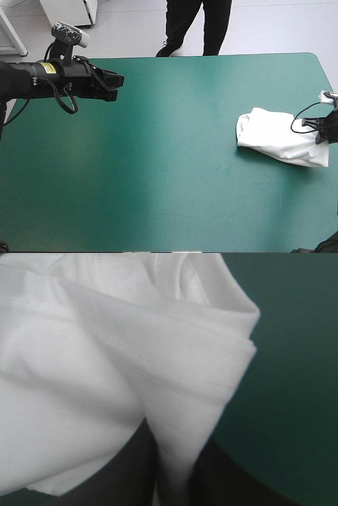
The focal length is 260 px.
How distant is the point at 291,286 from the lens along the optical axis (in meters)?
0.163

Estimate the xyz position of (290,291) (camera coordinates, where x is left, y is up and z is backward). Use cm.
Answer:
(-7.6, 4.7, -16.3)

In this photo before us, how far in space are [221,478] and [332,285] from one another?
0.147 metres

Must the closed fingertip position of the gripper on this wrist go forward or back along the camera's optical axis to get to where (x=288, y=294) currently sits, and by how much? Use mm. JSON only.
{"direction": "forward", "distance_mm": 42}

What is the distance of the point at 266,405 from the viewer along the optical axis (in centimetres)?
18.1

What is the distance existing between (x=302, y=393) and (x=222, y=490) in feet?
0.444

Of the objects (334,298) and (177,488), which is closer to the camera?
(177,488)

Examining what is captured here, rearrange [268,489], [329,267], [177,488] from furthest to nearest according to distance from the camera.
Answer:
[329,267] → [177,488] → [268,489]

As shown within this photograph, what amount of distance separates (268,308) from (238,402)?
0.065 metres

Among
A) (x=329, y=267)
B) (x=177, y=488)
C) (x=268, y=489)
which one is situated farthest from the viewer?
(x=329, y=267)

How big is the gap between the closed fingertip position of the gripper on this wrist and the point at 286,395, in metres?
0.097

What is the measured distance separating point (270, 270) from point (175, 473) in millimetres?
132

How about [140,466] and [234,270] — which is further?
[234,270]

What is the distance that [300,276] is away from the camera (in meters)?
0.161

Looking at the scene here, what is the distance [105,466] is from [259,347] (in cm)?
13.0

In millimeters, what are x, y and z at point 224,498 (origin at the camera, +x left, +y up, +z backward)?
(-13, -31, -62)

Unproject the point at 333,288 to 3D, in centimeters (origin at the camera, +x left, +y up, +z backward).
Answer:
(-10.1, 4.9, -16.1)

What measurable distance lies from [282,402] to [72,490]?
0.153 metres

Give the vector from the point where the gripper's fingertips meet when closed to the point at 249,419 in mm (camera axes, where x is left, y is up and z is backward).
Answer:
(-55, -4, -61)

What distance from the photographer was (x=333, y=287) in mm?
161

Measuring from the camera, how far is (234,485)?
0.069 meters

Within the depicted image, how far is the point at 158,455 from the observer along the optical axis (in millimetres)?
100

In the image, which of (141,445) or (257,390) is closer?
(141,445)

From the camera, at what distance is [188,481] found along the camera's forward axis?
97 millimetres

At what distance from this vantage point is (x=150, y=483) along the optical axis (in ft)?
0.300

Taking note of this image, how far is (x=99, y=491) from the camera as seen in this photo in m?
0.064
